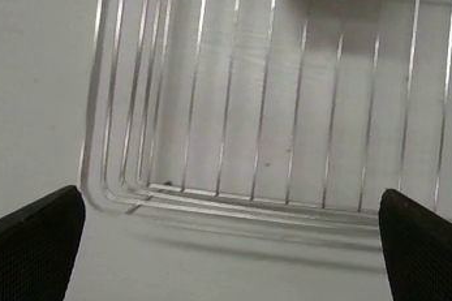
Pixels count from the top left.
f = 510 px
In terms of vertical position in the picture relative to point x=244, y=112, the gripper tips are further down.
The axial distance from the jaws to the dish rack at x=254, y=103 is 23.6 cm.
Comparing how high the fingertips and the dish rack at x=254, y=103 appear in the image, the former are lower.
